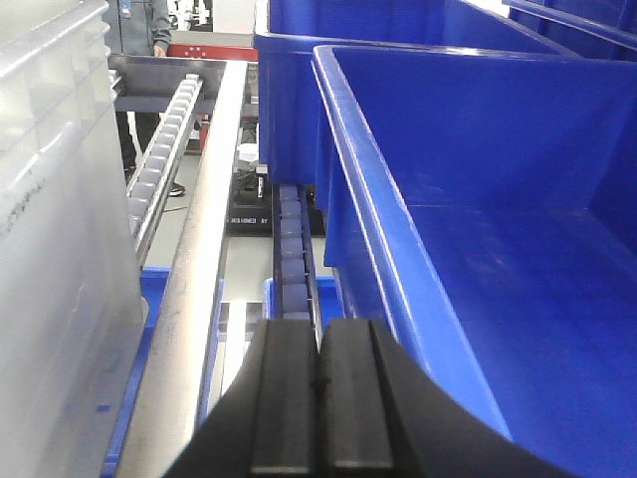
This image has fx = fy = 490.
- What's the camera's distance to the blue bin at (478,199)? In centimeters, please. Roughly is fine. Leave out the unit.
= 56
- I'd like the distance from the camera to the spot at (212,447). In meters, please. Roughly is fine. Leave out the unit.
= 0.07
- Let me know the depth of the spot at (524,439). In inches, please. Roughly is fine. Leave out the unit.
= 13
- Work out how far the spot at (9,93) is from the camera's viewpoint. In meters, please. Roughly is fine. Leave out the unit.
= 0.18
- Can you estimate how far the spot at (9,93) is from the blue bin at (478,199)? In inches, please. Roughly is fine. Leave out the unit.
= 19
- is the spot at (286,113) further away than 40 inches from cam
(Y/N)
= N.
